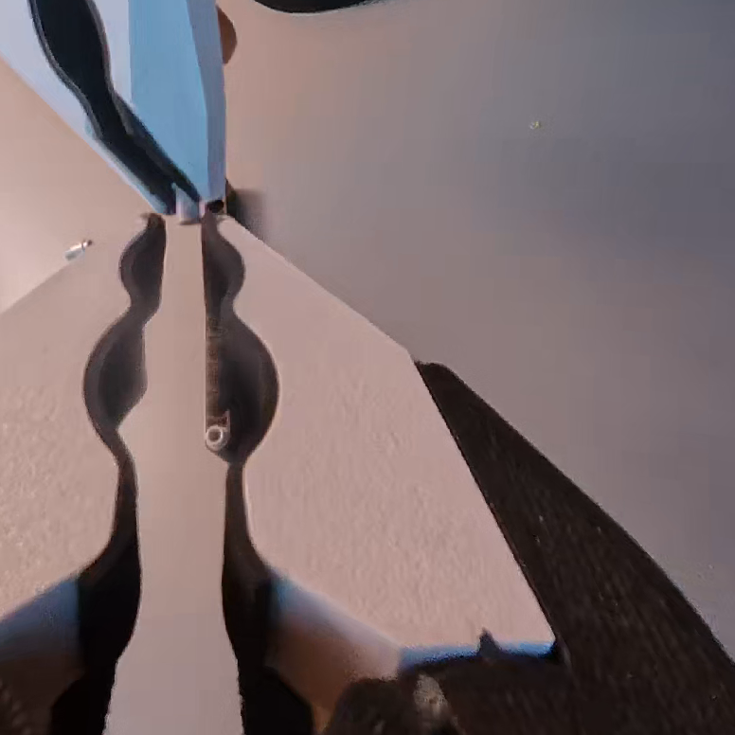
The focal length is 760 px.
Along the viewing direction, how far away is the spot at pixel (48, 48)? 12.7 cm
Along the viewing direction, how far away is the spot at pixel (124, 705)? 17.4 cm
Along the viewing direction, how far away is the spot at pixel (666, 539)? 16.7 cm
Along the viewing direction, how far away is the spot at pixel (132, 96)? 12.5 cm
Along the viewing direction, how far away is the spot at pixel (622, 344)? 18.4 cm
Along the viewing direction, how far away is the spot at pixel (475, 466)? 8.8 cm
